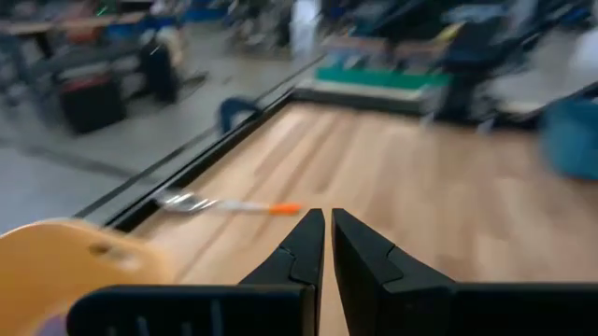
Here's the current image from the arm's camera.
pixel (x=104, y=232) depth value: 0.222 metres
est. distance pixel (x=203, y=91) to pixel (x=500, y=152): 3.709 metres
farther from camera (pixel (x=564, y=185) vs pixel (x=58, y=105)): pixel (x=58, y=105)
